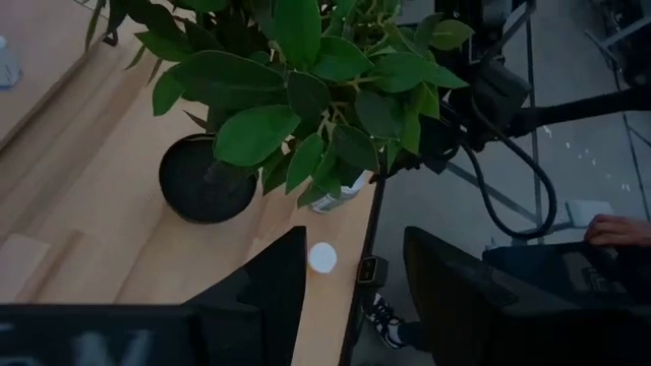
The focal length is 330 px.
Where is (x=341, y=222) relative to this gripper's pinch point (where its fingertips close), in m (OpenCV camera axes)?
(0.015, 0.048, 0.502)

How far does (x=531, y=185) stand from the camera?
7.703 ft

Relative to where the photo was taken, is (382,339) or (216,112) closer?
(216,112)

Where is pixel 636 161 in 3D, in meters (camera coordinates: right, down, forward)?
(3.187, -0.258, 3.366)

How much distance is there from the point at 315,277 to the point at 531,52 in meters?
3.389

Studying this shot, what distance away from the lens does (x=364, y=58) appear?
0.151 meters

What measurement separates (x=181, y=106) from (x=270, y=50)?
0.416 metres

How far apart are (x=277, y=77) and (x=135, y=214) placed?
0.401 meters

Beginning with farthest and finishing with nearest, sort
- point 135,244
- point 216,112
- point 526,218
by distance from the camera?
point 526,218 → point 135,244 → point 216,112

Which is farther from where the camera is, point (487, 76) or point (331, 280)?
point (331, 280)

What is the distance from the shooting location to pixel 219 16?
178mm

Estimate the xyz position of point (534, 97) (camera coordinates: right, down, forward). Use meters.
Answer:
(1.733, -0.746, 2.734)

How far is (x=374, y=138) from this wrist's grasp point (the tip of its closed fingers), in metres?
0.091

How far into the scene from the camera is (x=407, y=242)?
99 millimetres

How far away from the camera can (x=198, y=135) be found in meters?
0.434

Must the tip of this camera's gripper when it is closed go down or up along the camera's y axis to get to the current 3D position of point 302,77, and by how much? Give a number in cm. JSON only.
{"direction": "up", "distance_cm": 6.6}

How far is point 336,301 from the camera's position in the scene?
1.823 ft

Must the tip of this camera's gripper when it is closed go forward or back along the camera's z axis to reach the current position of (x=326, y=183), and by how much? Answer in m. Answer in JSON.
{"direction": "forward", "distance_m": 0.090}

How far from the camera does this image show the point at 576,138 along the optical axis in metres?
2.899

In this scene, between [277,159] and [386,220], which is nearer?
[277,159]

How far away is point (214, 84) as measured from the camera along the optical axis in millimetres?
148

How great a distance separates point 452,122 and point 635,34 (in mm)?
4814

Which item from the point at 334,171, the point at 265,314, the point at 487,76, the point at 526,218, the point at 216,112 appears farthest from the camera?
the point at 526,218

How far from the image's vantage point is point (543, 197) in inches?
92.43

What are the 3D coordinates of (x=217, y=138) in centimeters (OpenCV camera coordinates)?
(-5.5, -2.3, 16.2)

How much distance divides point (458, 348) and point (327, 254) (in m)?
0.436

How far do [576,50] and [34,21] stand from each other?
454.7 centimetres
